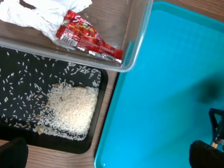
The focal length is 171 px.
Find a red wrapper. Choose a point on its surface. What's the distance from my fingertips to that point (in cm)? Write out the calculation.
Where the fingertips would meet: at (107, 147), depth ≈ 9.5 cm
Red wrapper: at (89, 36), depth ≈ 32.8 cm
Forward = object depth − fingertip depth = 32.8 − 9.5 = 23.3 cm
Right of the fingertips ≈ -3.8 cm
Down from the fingertips ≈ -13.0 cm
Distance = √(forward² + right² + down²) = √(23.3² + (-3.8)² + (-13.0)²) = 27.0 cm
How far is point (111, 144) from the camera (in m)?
0.39
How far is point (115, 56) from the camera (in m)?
0.33
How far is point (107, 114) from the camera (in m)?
0.37
